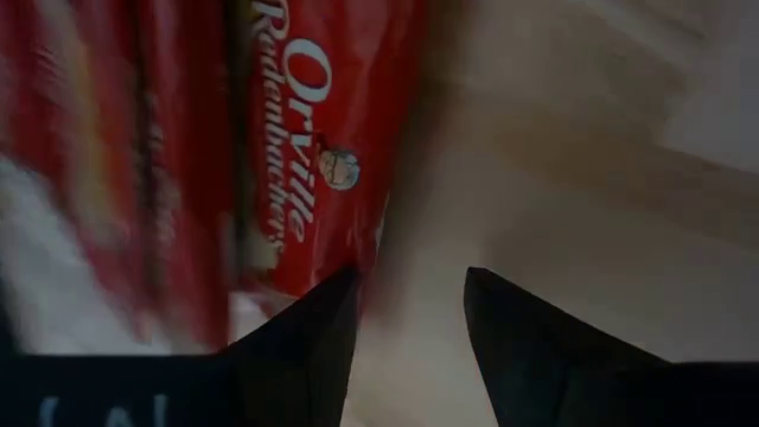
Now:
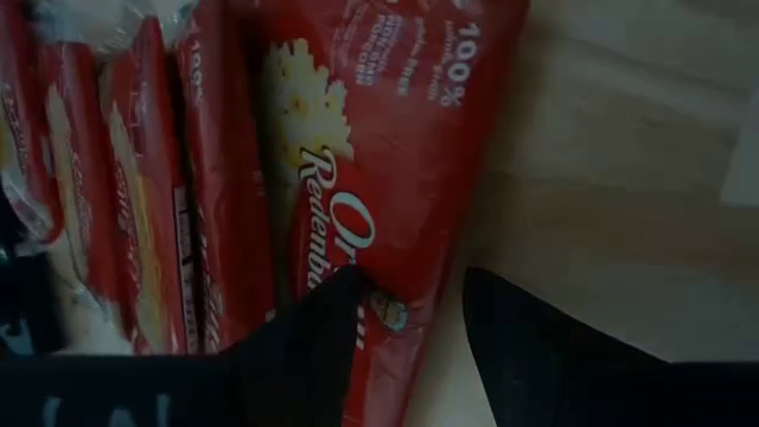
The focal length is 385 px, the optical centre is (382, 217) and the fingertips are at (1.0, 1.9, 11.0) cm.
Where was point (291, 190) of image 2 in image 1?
[242, 58]
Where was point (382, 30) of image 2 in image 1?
out of view
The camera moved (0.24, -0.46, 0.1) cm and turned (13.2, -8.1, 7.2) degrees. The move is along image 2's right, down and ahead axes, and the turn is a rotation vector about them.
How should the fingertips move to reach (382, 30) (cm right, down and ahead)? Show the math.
In image 1: out of view, so can't triangulate
Depth ~ 9.0 cm
Right of the camera = (x - centre x) * depth / focal length = (382 - 382) * 9.0 / 385 = 0.0 cm
Down from the camera = (y - centre y) * depth / focal length = (30 - 217) * 9.0 / 385 = -4.4 cm
From the fingertips = (right, down, depth) - fingertips = (0.0, -4.4, 9.0) - (1.0, 1.9, 11.0) = (-1.0, -6.3, -2.0) cm
Between the fingers? no
